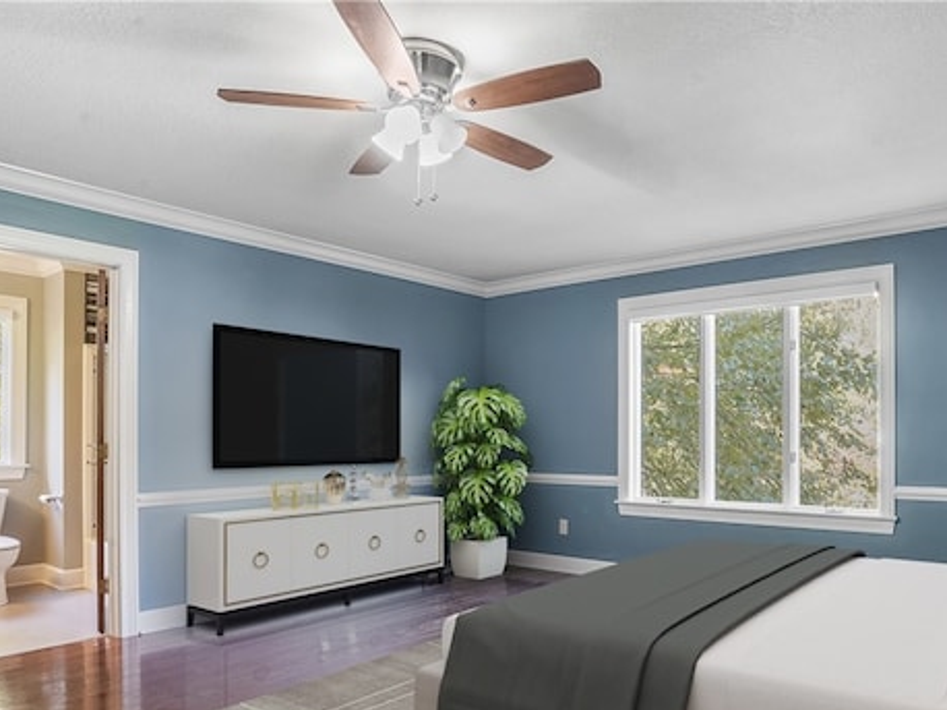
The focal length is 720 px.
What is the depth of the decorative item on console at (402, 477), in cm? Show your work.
Edges: (401, 457), (401, 497)
True span ~ 31.3 cm
Apparent span = 497 - 457 = 40 px
Distance = focal length * true span / apparent span = 720 * 31.3 / 40 = 563.4 cm
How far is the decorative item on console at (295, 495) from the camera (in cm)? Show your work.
Edges: (270, 495), (321, 493)
True span ~ 34.9 cm
Apparent span = sqrt((321 - 270)**2 + (495 - 493)**2) = 51 px
Distance = focal length * true span / apparent span = 720 * 34.9 / 51 = 492.7 cm
